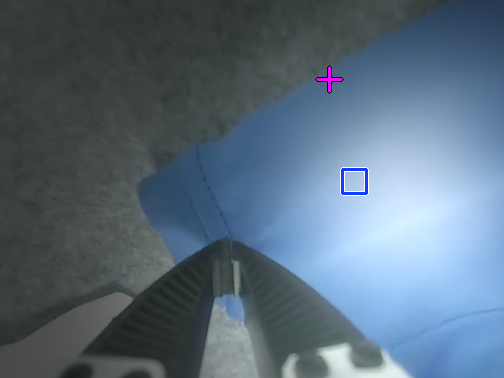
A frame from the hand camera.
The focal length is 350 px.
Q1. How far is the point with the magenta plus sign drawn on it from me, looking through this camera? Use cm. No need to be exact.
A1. 12 centimeters

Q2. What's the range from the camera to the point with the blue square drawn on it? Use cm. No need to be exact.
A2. 13 centimeters

